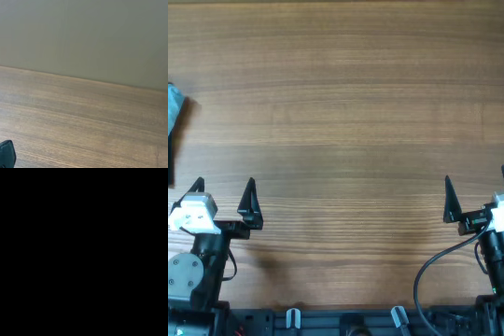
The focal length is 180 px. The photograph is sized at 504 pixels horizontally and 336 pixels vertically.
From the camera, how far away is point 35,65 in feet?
2.227

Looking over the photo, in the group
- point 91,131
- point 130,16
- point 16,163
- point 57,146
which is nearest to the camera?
point 16,163

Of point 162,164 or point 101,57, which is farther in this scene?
point 101,57

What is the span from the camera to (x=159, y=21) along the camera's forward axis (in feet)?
1.633

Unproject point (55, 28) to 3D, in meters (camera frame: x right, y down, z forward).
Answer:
(-0.092, -0.185, 0.595)

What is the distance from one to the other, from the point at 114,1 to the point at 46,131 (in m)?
0.404

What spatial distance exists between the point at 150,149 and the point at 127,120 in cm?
10.0

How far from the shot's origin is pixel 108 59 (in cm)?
59.1

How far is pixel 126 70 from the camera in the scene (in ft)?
1.940

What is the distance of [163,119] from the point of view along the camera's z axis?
438mm

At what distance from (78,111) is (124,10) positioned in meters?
0.325

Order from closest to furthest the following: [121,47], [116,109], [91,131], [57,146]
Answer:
[57,146] → [91,131] → [116,109] → [121,47]

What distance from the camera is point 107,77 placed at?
24.46 inches

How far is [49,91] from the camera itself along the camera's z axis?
0.548 metres

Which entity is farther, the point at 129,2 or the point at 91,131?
the point at 129,2

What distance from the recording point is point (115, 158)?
32.0 cm

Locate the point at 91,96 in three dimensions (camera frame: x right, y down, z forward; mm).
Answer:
(24, 37, 534)

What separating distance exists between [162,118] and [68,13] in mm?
421

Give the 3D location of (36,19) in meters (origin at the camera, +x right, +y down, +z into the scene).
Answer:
(-0.156, -0.215, 0.599)

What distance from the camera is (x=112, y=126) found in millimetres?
407

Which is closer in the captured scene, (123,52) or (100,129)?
(100,129)

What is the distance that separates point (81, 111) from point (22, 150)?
0.173 m

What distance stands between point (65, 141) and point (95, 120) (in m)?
0.096
